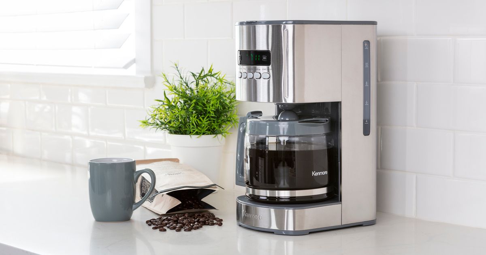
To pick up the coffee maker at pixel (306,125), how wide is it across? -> Approximately 0.22 m
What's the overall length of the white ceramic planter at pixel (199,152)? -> Approximately 0.12 m
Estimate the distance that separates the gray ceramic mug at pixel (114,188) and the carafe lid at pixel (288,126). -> Approximately 0.31 m
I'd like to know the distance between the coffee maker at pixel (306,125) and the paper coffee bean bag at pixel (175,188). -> Approximately 0.27 m
